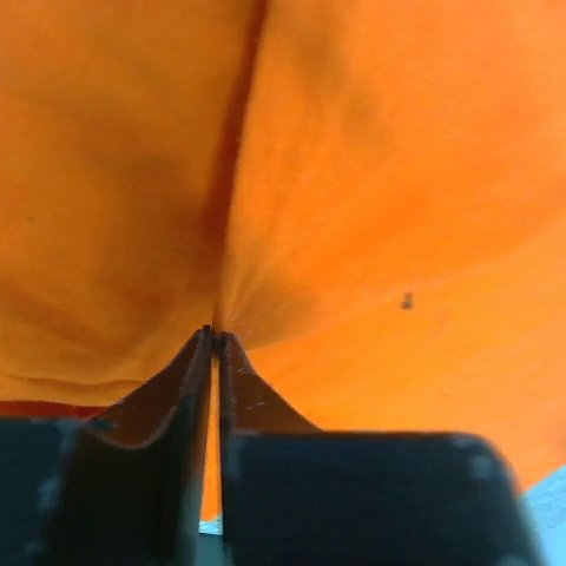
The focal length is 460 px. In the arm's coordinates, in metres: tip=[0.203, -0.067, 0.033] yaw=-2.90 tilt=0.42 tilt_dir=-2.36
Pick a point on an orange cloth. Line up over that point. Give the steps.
Orange cloth: at (418, 164)
Where the gripper would land: (199, 304)
Error right in the picture ~ 0.083 m
Error up in the picture ~ 0.039 m
Picture right, in the arm's axes = (cos(yaw), sin(yaw)) = (cos(-2.90), sin(-2.90)) = (-0.971, -0.239)
Picture up, in the arm's axes = (-sin(yaw), cos(yaw)) = (0.239, -0.971)
Move = error right * picture right + error up * picture up = 0.083 * (-0.971, -0.239) + 0.039 * (0.239, -0.971) = (-0.071, -0.058) m
New position = tip + move = (0.203, -0.067) + (-0.071, -0.058) = (0.132, -0.125) m
Length of the move = sqrt((-0.071)**2 + (-0.058)**2) = 0.092 m
Lined up already (within 0.02 m)? 0.092 >= 0.02, so no
